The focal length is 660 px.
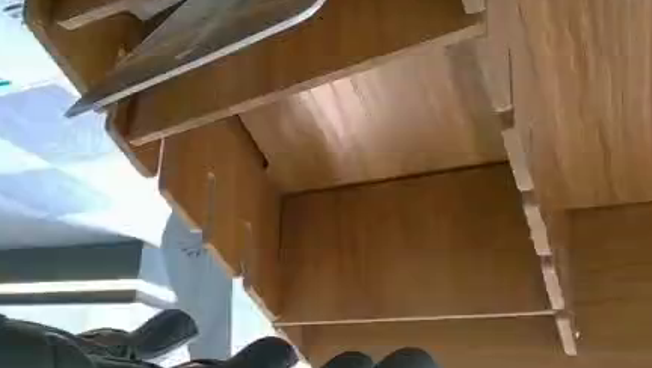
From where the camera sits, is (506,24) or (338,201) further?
(338,201)

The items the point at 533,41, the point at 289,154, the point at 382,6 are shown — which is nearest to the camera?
the point at 382,6

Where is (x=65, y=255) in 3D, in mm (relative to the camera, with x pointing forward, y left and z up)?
(3617, 1499, -413)

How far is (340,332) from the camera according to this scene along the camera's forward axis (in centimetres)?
25.1

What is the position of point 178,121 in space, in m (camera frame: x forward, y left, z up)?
(0.170, 0.039, 0.016)

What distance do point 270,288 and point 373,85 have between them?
83 millimetres

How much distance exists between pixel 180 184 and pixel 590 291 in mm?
138

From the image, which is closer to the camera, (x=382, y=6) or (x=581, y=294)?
(x=382, y=6)

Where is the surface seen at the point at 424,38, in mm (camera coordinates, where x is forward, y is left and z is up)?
(138, -20, 30)

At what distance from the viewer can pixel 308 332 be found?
0.830 feet

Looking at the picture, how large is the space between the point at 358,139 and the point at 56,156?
8.116 ft

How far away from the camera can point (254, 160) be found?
24.2 cm

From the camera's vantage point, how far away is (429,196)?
0.752 feet

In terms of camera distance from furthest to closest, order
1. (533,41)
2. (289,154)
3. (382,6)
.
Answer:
(289,154) → (533,41) → (382,6)

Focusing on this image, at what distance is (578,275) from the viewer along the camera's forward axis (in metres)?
0.224

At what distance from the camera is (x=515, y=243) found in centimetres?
21.0

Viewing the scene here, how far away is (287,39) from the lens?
15.9cm

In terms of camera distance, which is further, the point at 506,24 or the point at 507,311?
the point at 507,311

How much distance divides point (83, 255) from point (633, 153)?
3693 millimetres

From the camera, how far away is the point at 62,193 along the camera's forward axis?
9.310 ft

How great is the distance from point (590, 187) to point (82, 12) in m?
0.167

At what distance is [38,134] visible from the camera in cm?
229.0

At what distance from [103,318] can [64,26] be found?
3.506 meters
